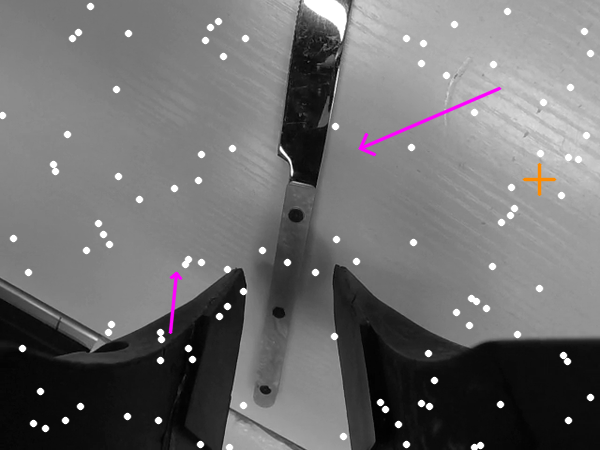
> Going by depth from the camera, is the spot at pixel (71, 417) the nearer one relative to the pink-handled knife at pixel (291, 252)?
Yes.
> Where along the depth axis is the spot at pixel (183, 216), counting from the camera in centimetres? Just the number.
16.0
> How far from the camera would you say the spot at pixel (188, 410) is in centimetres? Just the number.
7.2
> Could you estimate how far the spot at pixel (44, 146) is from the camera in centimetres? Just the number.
15.8
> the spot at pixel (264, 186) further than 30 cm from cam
No.
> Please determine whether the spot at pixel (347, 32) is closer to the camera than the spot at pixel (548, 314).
Yes.
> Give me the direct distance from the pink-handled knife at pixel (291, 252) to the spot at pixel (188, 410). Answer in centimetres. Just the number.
8.8
